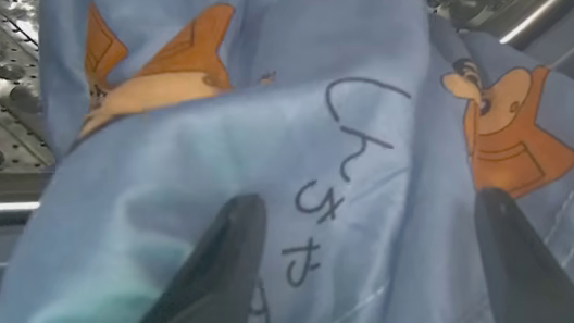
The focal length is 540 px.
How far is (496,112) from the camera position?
125 millimetres

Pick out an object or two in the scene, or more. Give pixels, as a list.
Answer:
- clothes (299, 59)

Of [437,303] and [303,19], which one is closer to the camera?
[437,303]

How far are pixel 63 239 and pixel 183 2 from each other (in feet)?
0.26

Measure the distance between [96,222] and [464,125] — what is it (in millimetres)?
72

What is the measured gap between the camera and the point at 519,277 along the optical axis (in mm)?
75

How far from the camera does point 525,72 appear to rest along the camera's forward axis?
124mm

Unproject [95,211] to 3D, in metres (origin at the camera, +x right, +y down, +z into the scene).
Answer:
(-0.032, 0.008, 0.100)

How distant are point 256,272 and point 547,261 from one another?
47mm

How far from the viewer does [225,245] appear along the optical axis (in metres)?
0.09

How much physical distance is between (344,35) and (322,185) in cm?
3.5

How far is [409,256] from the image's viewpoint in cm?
9.7

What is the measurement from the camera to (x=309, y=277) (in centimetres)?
9.7

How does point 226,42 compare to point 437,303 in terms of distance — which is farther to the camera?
point 226,42

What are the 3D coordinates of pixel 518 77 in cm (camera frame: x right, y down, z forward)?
(5.8, -2.1, 12.5)

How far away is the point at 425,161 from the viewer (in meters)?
0.10

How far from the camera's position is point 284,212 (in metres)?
0.10

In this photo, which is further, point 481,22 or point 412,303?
point 481,22
